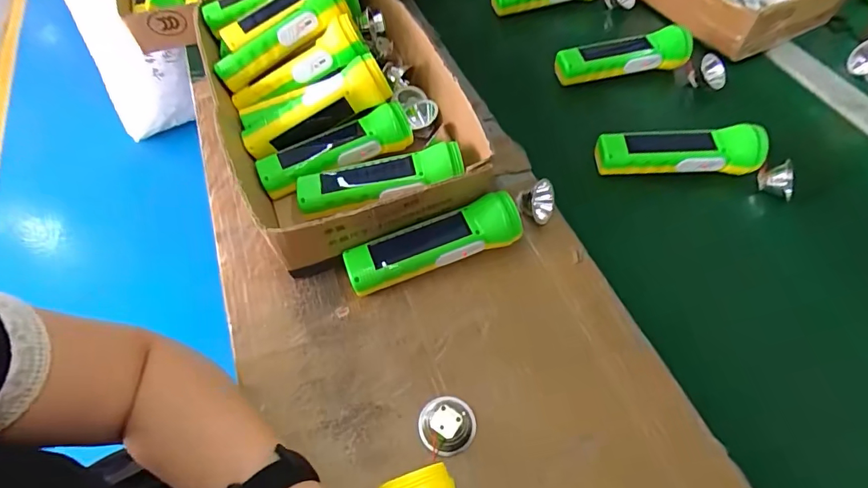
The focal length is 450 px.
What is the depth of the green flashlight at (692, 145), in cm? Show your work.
Edge pixels: (593, 150), (769, 150)
Physical size ≈ 19.0 cm
Size in pixels = 769 − 593 = 176 px
Distance from the camera = focal length × physical size / size in pixels = 450 × 19.0 / 176 = 48.6 cm
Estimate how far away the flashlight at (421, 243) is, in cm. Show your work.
Edge pixels: (346, 273), (519, 211)
Physical size ≈ 17.2 cm
Size in pixels = √((519 − 346)² + (273 − 211)²) = 184 px
Distance from the camera = focal length × physical size / size in pixels = 450 × 17.2 / 184 = 42.1 cm
